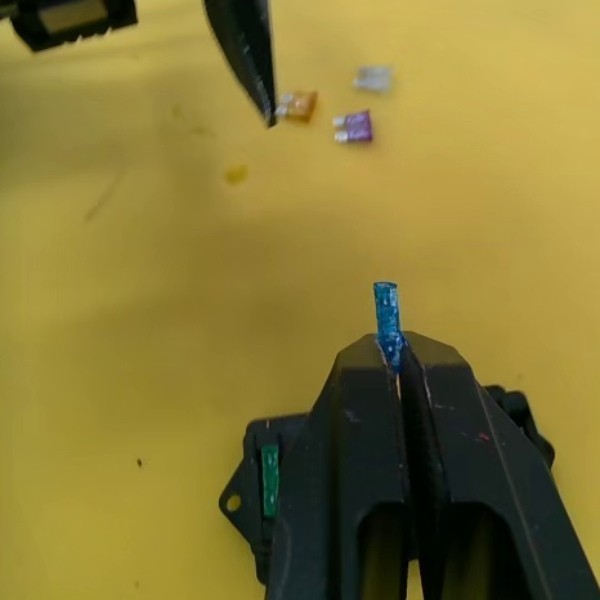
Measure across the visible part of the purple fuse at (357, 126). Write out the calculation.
Physical size ≈ 1.6 cm
Endpoints: (339, 128), (371, 125)
Apparent size = √((371 - 339)² + (128 - 125)²) = 32 px
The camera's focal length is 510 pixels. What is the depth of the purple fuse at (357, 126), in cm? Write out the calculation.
Distance from the camera = focal length × physical size / apparent size = 510 × 1.6 / 32 = 25.5 cm
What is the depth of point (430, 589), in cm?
6.7
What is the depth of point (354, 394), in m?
0.07
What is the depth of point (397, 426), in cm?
6.7
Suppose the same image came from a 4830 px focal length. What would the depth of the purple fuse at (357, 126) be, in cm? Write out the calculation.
Distance from the camera = focal length × physical size / apparent size = 4830 × 1.6 / 32 = 241.5 cm
